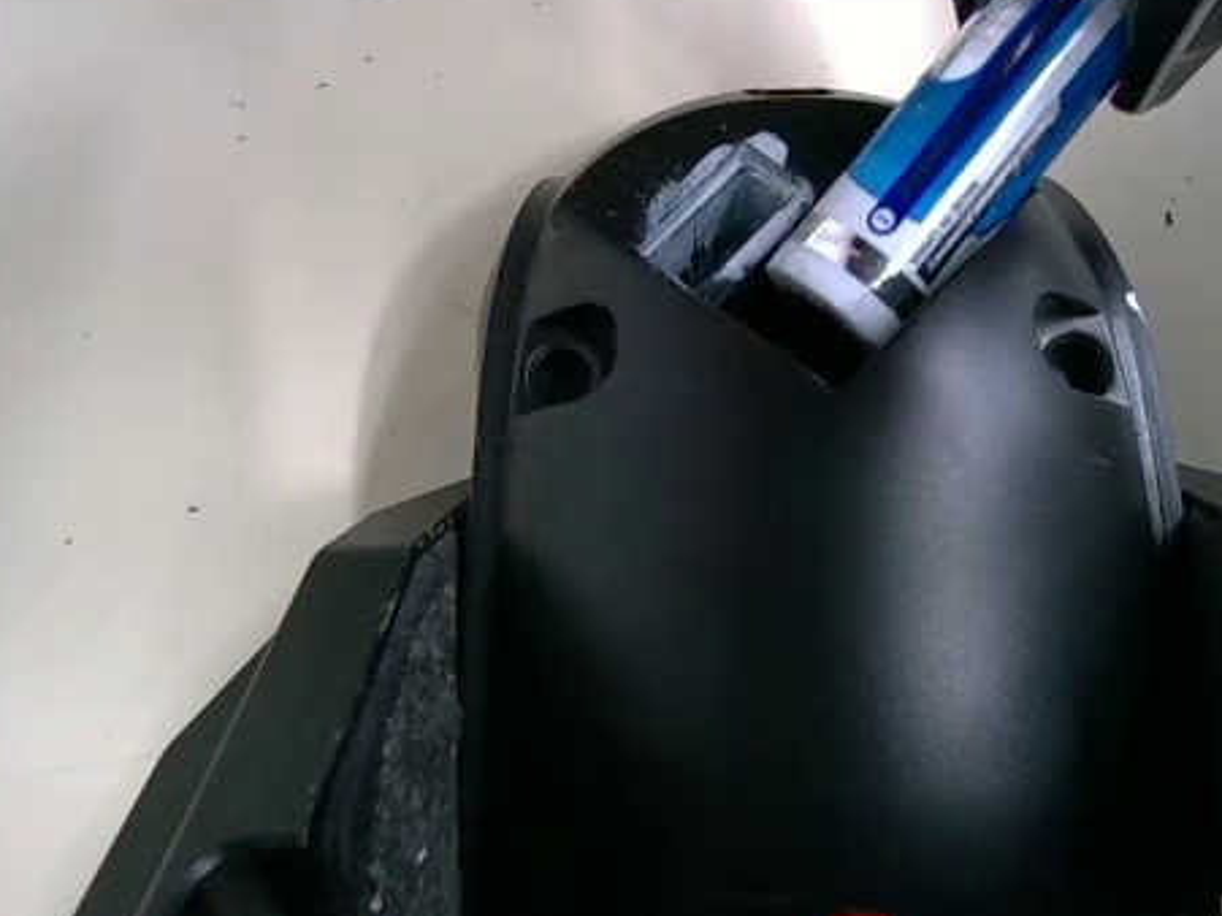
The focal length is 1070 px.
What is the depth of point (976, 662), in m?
0.075
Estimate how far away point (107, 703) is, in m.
0.100
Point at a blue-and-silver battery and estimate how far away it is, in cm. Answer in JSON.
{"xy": [965, 147], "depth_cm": 8.6}
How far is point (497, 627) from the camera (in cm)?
7.7
